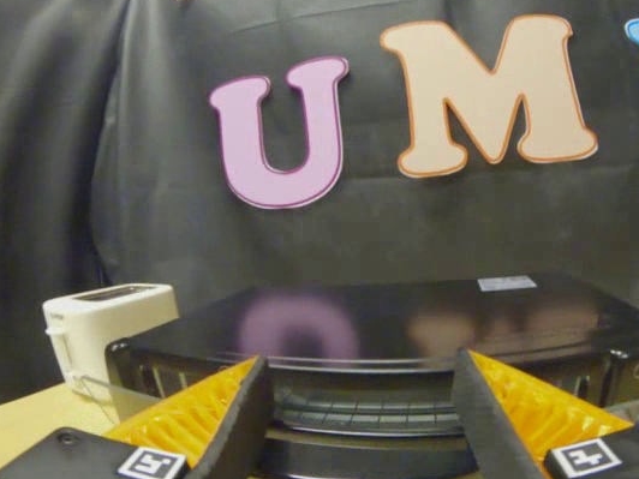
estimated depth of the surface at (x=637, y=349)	13.4 cm
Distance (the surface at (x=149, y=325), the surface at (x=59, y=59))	78.4 cm
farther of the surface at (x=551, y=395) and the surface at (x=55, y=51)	the surface at (x=55, y=51)
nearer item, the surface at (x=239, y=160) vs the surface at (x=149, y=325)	the surface at (x=149, y=325)
